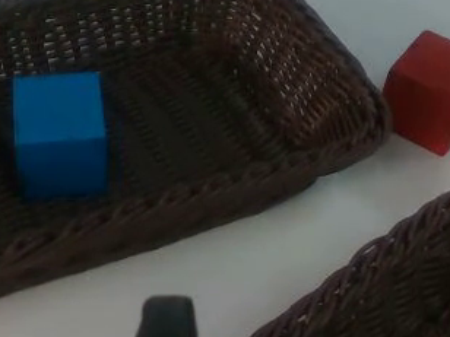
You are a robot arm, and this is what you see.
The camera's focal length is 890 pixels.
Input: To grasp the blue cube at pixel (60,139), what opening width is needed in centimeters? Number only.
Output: 4.8
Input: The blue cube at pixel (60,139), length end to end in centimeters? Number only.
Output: 7.0
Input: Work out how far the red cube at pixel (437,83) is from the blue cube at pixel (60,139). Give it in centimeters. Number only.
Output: 23.3
